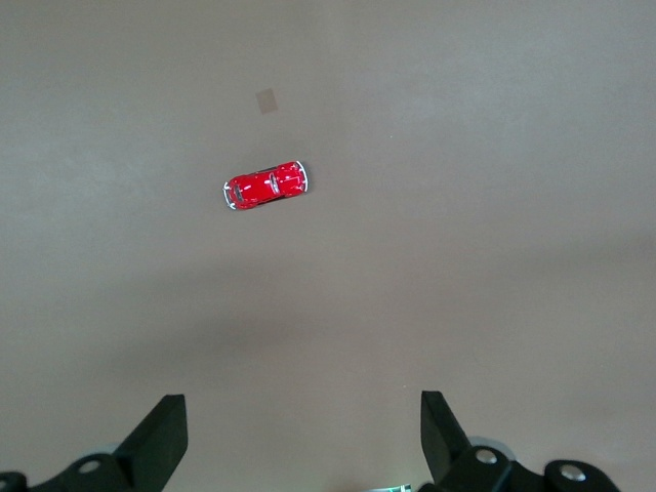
1. Need depth of the car from the camera. Roughly is fine. Spell it out.
fifty-five centimetres
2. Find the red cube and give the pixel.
red cube not found
3. How far into the scene is the spot at pixel (595, 226), counting from the camera? Roughly is fine. Spell it out.
fifty-seven centimetres
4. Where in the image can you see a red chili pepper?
no red chili pepper in this image
